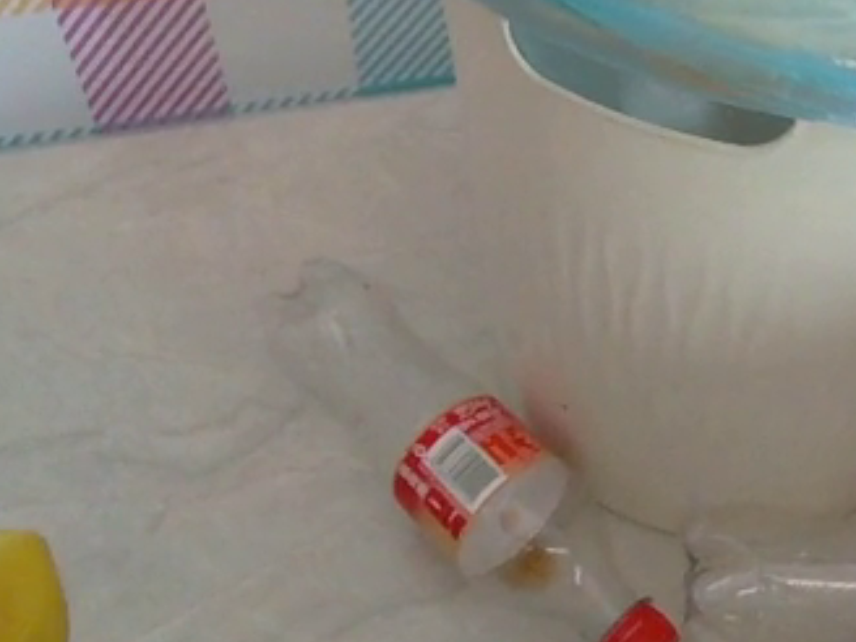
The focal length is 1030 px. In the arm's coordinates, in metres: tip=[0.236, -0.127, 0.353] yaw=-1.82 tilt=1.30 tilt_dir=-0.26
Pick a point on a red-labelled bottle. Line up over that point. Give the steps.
Red-labelled bottle: pixel (478, 473)
Spot straight below the gripper: below the image
Gap right in the image ≈ -0.026 m
Gap up in the image ≈ 0.191 m
Image right, in the arm's axes = (cos(yaw), sin(yaw)) = (cos(-1.82), sin(-1.82)) = (-0.247, -0.969)
Image up, in the arm's axes = (-sin(yaw), cos(yaw)) = (0.969, -0.247)
Move = gap right · image right + gap up · image up = -0.026 · (-0.247, -0.969) + 0.191 · (0.969, -0.247) = (0.192, -0.022) m
Target = tip + move = (0.236, -0.127) + (0.192, -0.022) = (0.428, -0.149) m
Distance to move = √(0.192² + (-0.022)²) = 0.193 m
Lined up before moving (within 0.02 m)? 0.193 ≥ 0.02, so no
